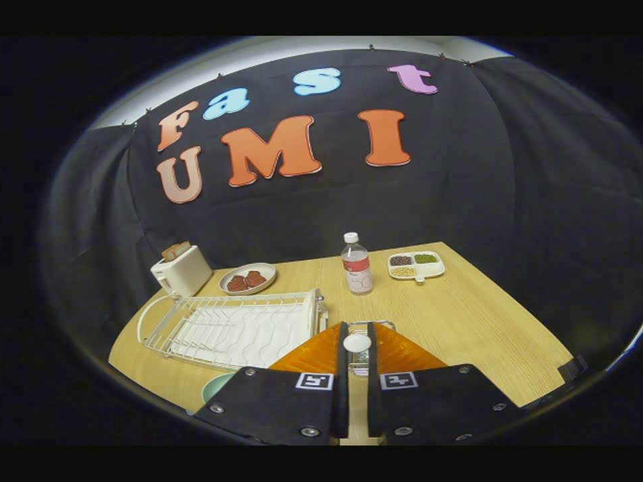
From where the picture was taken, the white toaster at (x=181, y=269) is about 53.5 centimetres away.
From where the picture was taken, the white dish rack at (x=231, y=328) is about 40.6 centimetres away.
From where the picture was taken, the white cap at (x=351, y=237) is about 42.9 centimetres away.
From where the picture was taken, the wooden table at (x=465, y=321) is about 29.4 centimetres away.
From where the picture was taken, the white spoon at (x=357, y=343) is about 10.5 centimetres away.
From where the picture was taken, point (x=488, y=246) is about 59.7 centimetres away.
